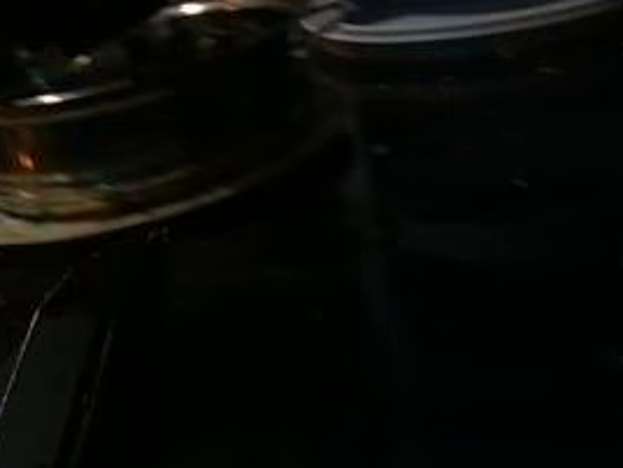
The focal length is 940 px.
Depth check: is the spot at pixel <482, 17> in front of the spot at pixel <45, 117> from the camera's point of view? Answer yes or no.

No.

Please compare the spot at pixel <384, 136> and the spot at pixel <82, 108> and say which is nearer to the camera.

spot at pixel <82, 108>

Now determine: the spot at pixel <382, 54> or the spot at pixel <598, 124>, which is farther from the camera?

spot at pixel <382, 54>

